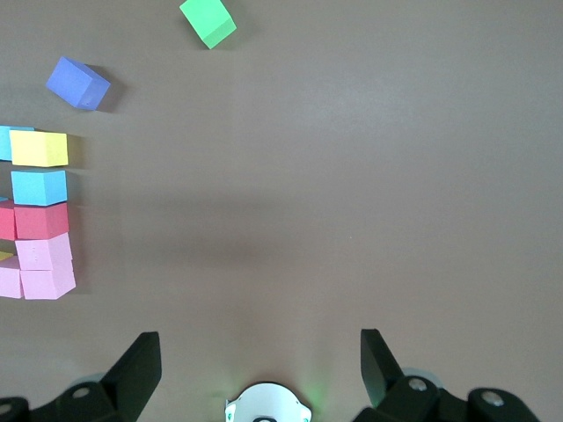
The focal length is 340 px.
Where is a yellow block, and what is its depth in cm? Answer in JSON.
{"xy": [33, 149], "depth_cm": 59.0}
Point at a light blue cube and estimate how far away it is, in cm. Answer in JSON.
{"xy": [41, 188], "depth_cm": 61.1}
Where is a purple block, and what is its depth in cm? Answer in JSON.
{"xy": [73, 81], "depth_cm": 56.9}
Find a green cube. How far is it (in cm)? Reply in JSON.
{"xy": [208, 17], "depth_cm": 54.2}
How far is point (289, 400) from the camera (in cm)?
71.9
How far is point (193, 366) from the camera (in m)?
0.744
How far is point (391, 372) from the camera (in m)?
0.115
